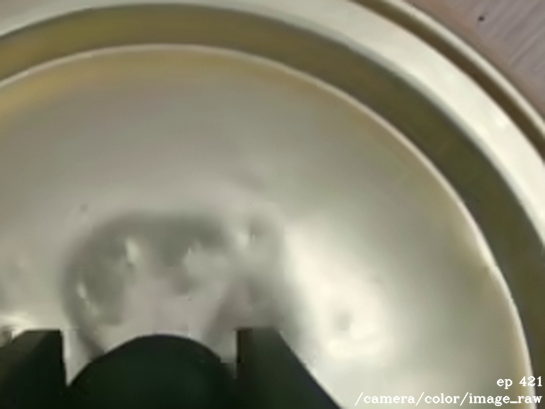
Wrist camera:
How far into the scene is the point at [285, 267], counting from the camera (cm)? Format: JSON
{"estimate_cm": 13.9}
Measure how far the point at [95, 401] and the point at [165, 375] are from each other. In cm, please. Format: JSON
{"estimate_cm": 1.1}
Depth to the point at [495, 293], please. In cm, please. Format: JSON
{"estimate_cm": 14.4}
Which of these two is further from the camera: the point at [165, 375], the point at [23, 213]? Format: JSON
{"estimate": "point at [23, 213]"}
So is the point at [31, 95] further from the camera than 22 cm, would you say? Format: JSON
{"estimate": false}
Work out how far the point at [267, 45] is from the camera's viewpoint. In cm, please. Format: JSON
{"estimate_cm": 14.6}
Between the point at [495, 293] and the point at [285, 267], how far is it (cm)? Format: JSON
{"estimate_cm": 3.9}
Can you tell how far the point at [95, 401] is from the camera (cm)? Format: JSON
{"estimate_cm": 11.1}
